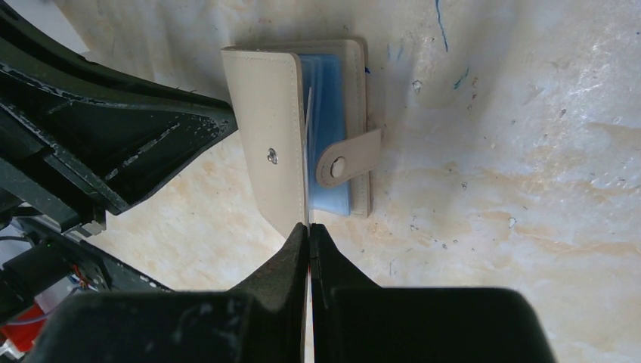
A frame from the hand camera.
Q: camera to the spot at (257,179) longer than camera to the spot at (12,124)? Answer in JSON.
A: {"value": true}
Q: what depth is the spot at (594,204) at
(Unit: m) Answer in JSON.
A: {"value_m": 0.145}
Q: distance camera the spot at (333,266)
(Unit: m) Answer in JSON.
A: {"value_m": 0.093}
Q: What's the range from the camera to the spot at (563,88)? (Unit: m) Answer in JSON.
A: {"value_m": 0.130}
